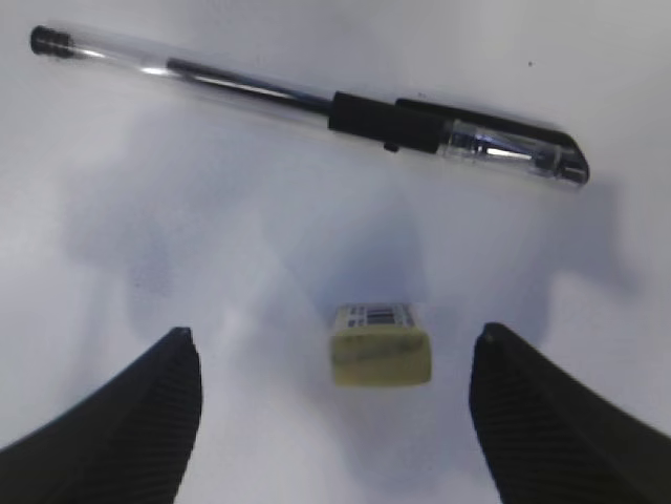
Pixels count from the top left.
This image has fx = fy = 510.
The in-plane displacement between the gripper axis and the pen at pixel [316, 102] amounts to 0.1 inches to the left and 1.9 inches up.
Lining my fingers up with the eraser at pixel [383, 344] takes a sideways move of 0.4 inches to the right.
The camera sees the pen at pixel [316, 102] at a depth of 5.5 inches.
